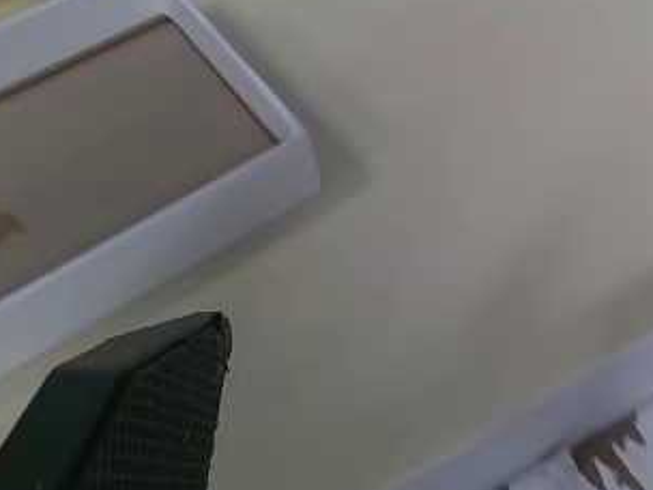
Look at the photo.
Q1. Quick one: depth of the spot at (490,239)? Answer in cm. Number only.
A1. 18.1

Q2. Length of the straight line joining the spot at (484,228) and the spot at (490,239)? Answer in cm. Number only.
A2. 0.3

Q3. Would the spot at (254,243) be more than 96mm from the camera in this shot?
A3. Yes

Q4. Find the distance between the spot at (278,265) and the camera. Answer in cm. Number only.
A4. 19.1

